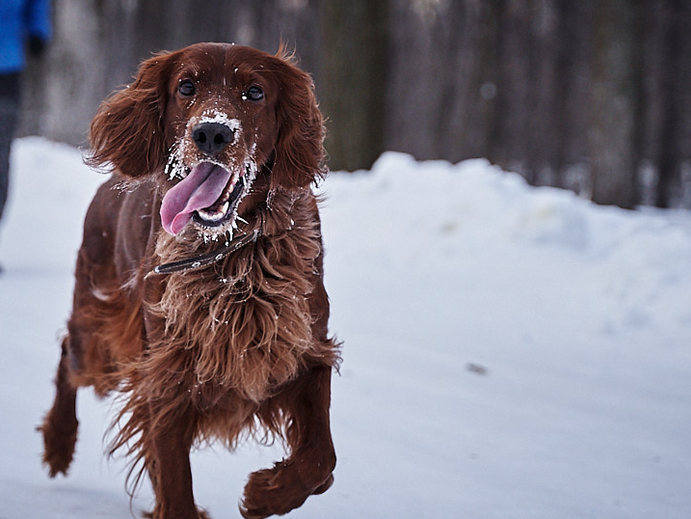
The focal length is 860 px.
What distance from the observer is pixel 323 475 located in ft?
7.12

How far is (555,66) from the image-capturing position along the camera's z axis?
24.3 metres

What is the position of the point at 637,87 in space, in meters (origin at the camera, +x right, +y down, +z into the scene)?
(3.16, -1.87, 9.50)

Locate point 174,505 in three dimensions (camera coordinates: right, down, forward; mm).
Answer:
(-407, 583, 2071)

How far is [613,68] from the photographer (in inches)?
372

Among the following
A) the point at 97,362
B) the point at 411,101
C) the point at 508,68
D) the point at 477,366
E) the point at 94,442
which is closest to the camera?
the point at 97,362

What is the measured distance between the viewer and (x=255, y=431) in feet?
7.85

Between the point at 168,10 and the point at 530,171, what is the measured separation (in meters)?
12.7

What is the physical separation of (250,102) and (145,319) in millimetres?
644

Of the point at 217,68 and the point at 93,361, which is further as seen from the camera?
the point at 93,361

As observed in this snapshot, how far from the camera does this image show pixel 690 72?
2325 cm

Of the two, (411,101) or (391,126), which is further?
(411,101)

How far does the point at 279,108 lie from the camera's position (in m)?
2.37

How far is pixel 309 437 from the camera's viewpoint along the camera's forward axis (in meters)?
2.20

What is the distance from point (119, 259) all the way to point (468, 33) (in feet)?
92.7

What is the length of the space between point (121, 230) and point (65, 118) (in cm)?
818

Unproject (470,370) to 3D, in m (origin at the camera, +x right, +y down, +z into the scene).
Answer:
(0.60, 0.54, 4.26)

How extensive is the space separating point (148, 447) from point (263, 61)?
3.53 feet

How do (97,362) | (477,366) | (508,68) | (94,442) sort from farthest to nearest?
(508,68) → (477,366) → (94,442) → (97,362)

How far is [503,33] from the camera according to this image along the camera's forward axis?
67.7 ft

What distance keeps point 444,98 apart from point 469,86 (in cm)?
769

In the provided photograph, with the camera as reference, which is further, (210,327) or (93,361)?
(93,361)

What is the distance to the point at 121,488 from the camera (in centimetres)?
280
